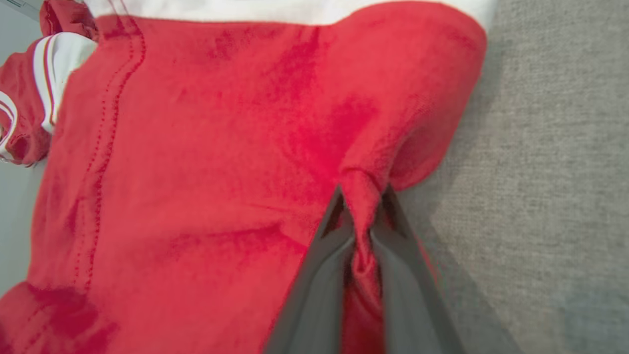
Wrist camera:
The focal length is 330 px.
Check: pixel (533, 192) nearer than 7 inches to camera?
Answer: yes
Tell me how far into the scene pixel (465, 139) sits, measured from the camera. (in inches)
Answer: roughly 3.9 inches
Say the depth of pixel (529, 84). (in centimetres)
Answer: roughly 9.2 centimetres
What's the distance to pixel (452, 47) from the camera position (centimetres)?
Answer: roughly 8.7 centimetres
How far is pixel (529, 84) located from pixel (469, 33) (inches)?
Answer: roughly 1.0 inches
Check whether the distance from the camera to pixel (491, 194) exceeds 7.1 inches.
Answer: no
